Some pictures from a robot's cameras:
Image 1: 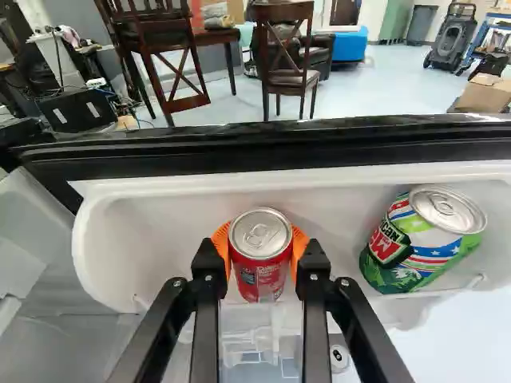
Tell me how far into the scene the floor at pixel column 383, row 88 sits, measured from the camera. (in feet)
Approximately 8.8 ft.
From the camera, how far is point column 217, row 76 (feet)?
Approximately 10.8 ft.
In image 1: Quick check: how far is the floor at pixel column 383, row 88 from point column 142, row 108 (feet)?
Approximately 10.9 ft.
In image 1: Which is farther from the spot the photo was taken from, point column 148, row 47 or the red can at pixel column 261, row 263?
Point column 148, row 47.
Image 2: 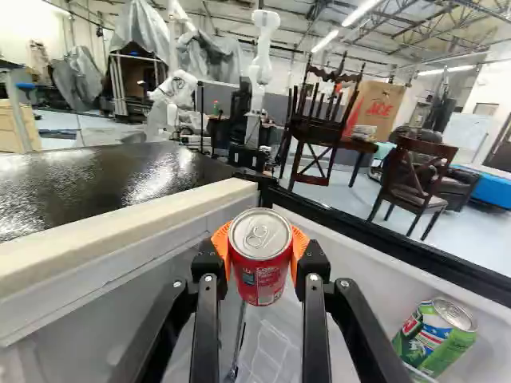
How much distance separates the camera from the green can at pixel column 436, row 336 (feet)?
Approximately 0.8 ft.
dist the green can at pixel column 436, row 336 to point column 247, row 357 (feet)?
Approximately 1.6 ft.
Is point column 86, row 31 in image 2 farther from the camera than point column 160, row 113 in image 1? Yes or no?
Yes.
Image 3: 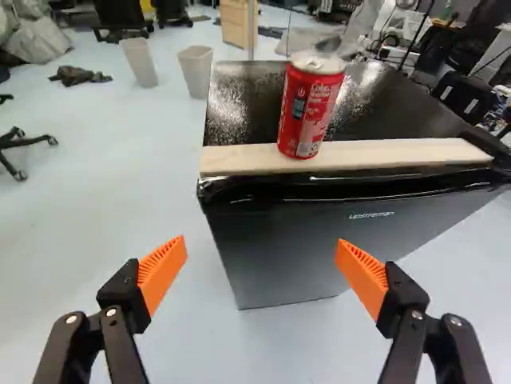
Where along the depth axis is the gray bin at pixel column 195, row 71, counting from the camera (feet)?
Approximately 5.7 ft.
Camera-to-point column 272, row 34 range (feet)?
Approximately 12.1 ft.
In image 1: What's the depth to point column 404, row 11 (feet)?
Approximately 16.5 ft.
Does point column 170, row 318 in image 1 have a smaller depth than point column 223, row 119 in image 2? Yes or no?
Yes.
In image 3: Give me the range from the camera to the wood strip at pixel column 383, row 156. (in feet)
Approximately 0.9 ft.
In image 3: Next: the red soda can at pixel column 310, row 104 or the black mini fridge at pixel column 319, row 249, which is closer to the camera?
The red soda can.
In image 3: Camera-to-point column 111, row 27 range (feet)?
Approximately 9.6 ft.
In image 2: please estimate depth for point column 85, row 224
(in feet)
Approximately 0.7 ft.
